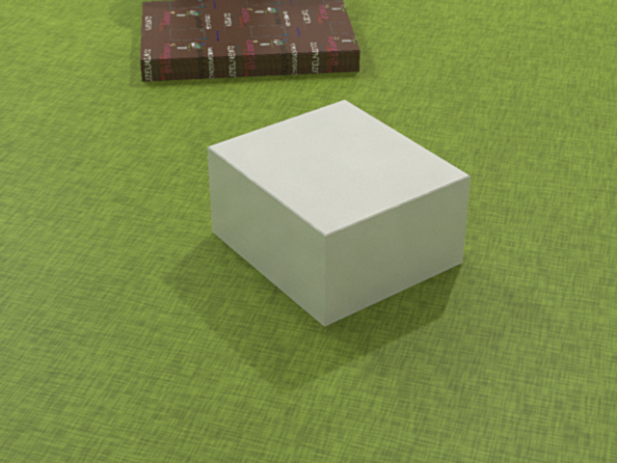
How much extra distance from the camera does the book at pixel <245, 39> have compared with point <372, 258>? [cm] Number only.
=> 30
Depth estimate for point <102, 98>, please. [cm] Number only.
=> 92
What's the camera depth reading for the box at pixel <337, 208>? [cm] Number only.
=> 66
